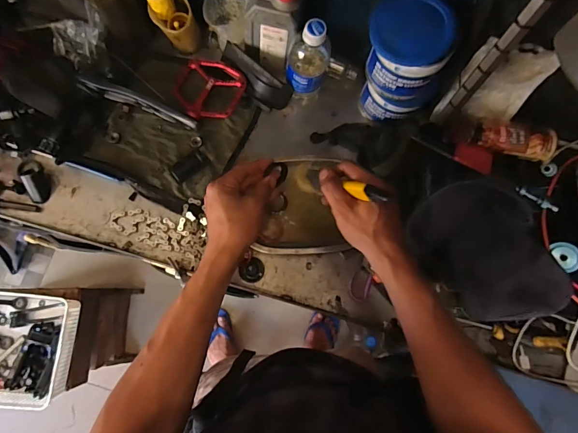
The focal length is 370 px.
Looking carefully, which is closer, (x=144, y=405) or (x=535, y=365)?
(x=144, y=405)

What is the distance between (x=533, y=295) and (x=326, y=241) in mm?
283

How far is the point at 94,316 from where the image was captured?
109.6 cm

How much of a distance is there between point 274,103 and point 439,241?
1.108ft

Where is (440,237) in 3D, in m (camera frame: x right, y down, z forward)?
(0.208, 0.027, 0.528)

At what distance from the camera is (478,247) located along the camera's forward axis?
1.663 ft

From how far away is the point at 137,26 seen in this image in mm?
592

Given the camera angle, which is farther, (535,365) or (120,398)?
(535,365)

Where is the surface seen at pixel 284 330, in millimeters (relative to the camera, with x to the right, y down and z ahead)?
(-21, 424, 1431)

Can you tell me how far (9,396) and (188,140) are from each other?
0.814 meters

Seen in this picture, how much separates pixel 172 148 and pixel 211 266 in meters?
0.265

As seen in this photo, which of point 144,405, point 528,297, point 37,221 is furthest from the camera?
point 37,221

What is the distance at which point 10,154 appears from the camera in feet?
1.893

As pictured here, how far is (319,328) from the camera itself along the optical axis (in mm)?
1361

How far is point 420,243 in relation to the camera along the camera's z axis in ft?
1.768

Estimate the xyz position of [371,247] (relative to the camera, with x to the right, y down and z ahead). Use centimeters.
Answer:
(9.2, 3.4, 42.7)

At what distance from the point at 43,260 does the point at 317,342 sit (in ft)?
3.526

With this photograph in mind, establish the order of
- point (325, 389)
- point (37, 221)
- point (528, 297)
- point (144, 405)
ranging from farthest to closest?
point (37, 221), point (528, 297), point (325, 389), point (144, 405)

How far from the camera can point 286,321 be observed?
56.66 inches

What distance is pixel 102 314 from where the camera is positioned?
3.742 ft

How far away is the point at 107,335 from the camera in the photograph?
3.880 ft

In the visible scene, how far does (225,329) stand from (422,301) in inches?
42.09

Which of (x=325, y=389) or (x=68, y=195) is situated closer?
(x=325, y=389)
